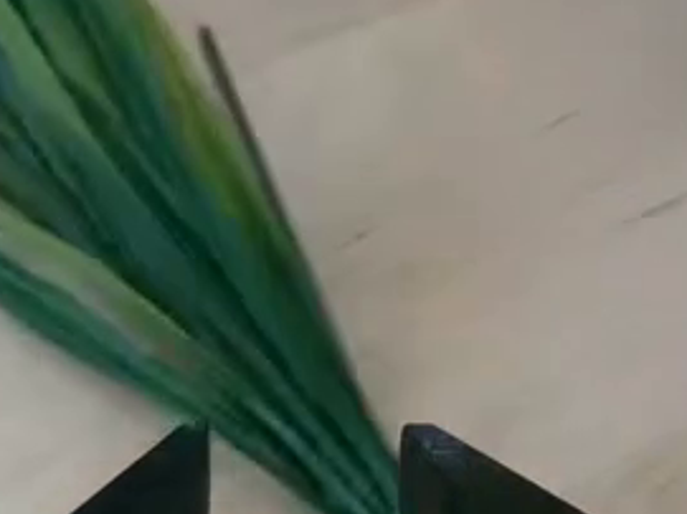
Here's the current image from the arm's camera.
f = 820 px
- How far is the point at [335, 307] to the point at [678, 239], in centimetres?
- around 7 centimetres
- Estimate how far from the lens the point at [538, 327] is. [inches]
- around 6 inches
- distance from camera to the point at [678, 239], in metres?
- around 0.17 metres
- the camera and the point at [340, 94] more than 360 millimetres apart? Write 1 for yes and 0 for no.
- 0
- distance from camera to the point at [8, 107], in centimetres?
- around 13 centimetres
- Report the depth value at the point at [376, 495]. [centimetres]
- around 13 centimetres
